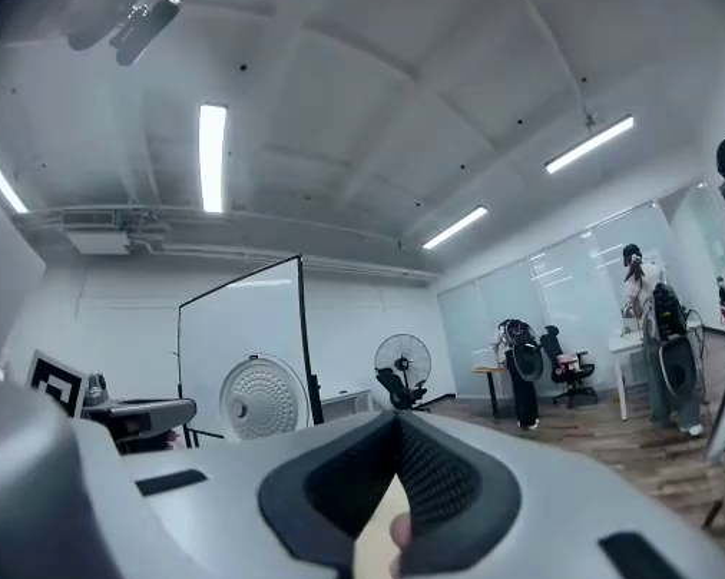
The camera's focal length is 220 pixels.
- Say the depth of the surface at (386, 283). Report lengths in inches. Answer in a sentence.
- The camera sees the surface at (386, 283) at a depth of 174.9 in.
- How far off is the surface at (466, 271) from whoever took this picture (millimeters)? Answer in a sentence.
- In this image, the depth of the surface at (466, 271) is roughly 4088 mm.
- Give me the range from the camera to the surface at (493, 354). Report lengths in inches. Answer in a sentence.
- The distance from the camera to the surface at (493, 354) is 94.8 in.
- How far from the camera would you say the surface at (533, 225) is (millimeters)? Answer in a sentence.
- Measured from the camera, the surface at (533, 225) is 2915 mm away.
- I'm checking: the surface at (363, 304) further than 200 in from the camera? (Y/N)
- N
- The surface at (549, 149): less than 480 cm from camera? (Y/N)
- Y
